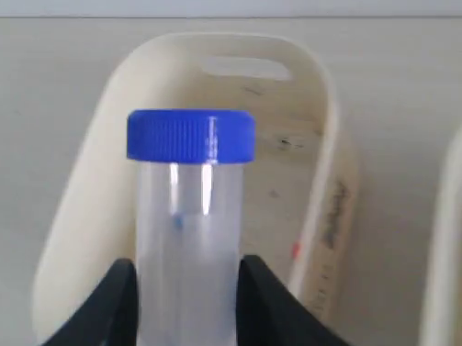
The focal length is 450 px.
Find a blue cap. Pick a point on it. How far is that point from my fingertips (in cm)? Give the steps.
Where the fingertips would meet: at (183, 289), depth ≈ 12.0 cm
Blue cap: at (189, 137), depth ≈ 9.6 cm
Ahead = object depth − fingertip depth = 9.6 − 12.0 = -2.4 cm
Right of the fingertips ≈ 0.1 cm
Down from the fingertips ≈ -3.9 cm
Total distance = √(ahead² + right² + down²) = √((-2.4)² + 0.1² + (-3.9)²) = 4.6 cm
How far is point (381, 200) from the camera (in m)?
0.353
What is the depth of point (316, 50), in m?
0.429
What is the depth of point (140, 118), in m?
0.100
